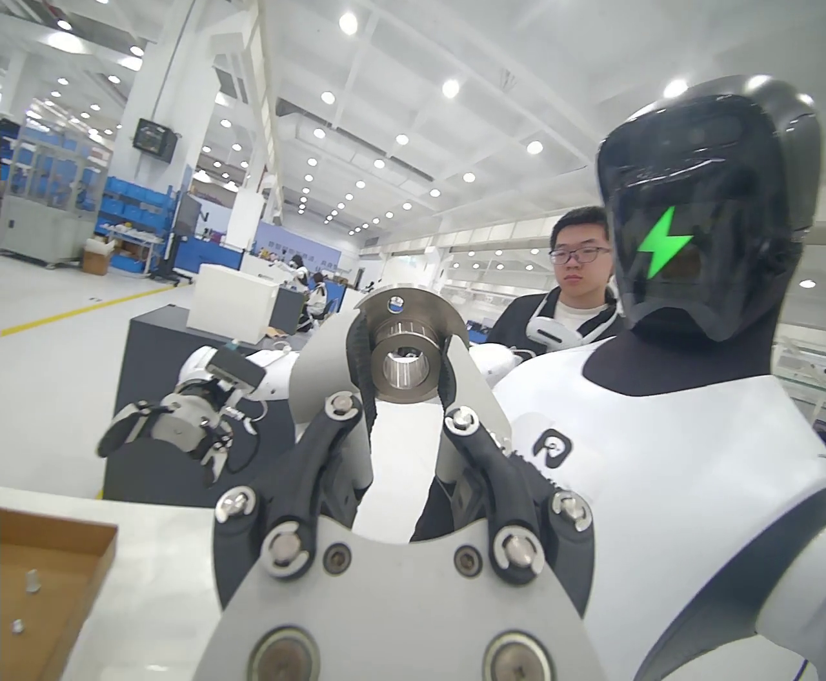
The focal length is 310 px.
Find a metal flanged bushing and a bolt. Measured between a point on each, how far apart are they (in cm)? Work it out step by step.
Metal flanged bushing: at (411, 322), depth ~ 12.7 cm
Bolt: at (520, 552), depth ~ 5.8 cm
Offset in the image plane ~ 5.2 cm
Depth offset = 12.7 - 5.8 = 6.9 cm
Distance = sqrt(offset in the image plane**2 + depth offset**2) = sqrt(5.2**2 + 6.9**2) = 8.6 cm
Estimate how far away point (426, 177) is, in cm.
693.5
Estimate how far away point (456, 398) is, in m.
0.096
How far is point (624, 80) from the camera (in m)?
3.286
